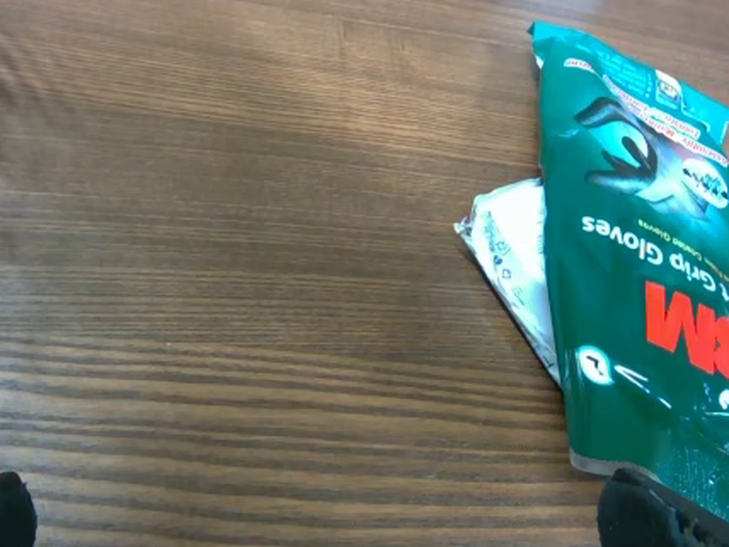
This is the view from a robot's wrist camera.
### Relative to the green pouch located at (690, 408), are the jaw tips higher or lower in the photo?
lower

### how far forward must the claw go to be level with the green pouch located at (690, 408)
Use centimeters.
9.5 cm

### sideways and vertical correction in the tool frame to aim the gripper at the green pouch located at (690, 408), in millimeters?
right 137 mm; down 51 mm

